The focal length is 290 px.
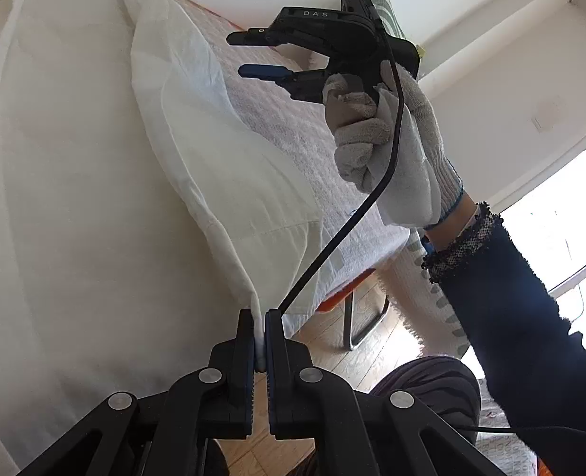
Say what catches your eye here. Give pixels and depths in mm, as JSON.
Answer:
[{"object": "white shirt", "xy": [43, 175], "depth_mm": 90}]

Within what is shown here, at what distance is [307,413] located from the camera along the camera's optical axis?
0.065 meters

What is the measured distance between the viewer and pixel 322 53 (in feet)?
0.790

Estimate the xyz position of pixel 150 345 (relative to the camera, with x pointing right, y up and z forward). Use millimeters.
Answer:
(-57, -44, 103)

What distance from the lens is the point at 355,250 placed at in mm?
314

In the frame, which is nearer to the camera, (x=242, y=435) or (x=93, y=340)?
(x=242, y=435)

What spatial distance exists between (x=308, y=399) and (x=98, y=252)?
0.314 feet

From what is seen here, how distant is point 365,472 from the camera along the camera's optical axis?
1.64 inches

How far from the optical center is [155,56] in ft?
0.597

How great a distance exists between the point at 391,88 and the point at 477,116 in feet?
4.754

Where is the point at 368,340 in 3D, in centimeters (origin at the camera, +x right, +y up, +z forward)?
(28.7, -37.8, 101.4)

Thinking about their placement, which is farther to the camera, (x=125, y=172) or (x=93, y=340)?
(x=125, y=172)

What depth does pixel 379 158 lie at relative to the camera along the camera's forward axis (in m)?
0.229

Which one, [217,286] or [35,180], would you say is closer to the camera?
[35,180]

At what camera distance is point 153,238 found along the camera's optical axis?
0.403ft

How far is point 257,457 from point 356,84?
0.661 metres

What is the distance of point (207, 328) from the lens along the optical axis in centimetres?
12.8

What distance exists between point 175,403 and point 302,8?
0.950 ft
